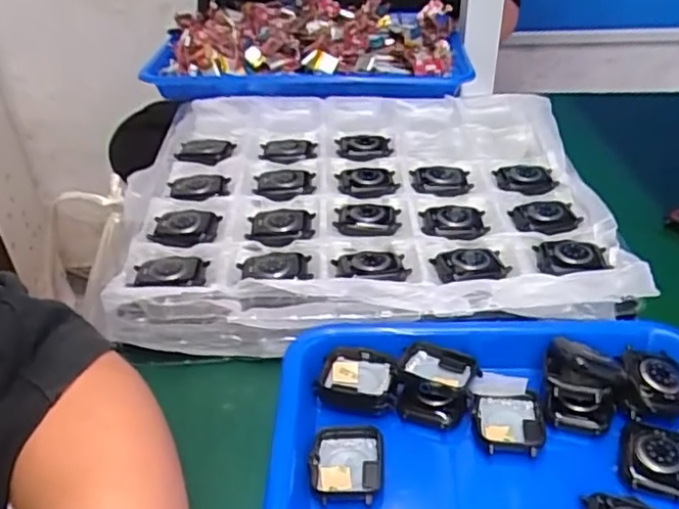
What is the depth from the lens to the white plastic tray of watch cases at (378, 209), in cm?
51.9
